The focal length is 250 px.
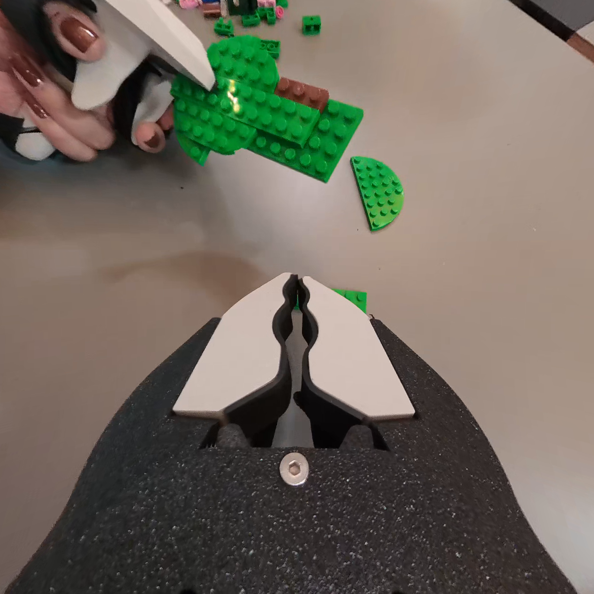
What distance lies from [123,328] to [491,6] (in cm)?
44.8

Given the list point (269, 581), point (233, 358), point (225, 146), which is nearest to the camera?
point (269, 581)

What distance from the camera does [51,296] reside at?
162 millimetres

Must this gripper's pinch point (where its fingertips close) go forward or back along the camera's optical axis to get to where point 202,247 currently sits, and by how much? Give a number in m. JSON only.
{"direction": "forward", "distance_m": 0.031}

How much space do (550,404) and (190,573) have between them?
20.8 cm

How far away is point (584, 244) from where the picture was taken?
7.18 inches

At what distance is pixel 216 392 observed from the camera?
6.8 centimetres

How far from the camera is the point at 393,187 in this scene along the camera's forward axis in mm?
189

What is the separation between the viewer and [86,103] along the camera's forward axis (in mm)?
126

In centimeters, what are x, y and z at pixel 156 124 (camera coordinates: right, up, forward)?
(-8.3, 10.2, 14.7)

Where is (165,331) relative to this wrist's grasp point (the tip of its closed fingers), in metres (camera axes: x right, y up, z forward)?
(-0.084, -0.032, 0.015)

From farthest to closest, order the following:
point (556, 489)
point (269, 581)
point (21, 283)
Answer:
1. point (21, 283)
2. point (556, 489)
3. point (269, 581)

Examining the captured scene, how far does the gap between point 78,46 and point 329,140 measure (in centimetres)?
12.2

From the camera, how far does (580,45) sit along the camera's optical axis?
0.242 m

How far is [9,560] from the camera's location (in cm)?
12.5

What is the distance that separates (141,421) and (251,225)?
0.475ft

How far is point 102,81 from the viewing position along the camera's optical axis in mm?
123

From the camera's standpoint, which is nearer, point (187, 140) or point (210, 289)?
point (187, 140)

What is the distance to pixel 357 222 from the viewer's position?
18.3 cm

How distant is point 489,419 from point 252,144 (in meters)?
0.202

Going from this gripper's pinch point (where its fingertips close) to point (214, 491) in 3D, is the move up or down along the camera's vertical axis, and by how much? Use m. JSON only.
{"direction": "down", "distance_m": 0.046}

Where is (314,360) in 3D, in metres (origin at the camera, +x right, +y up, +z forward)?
(0.005, -0.020, 0.078)

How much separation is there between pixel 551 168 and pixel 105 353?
353 mm

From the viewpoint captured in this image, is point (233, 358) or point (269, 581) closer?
point (269, 581)

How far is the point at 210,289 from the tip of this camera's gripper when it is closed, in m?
0.063

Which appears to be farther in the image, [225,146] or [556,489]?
[556,489]

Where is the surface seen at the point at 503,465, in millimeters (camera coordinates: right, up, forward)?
(119, -97, 144)
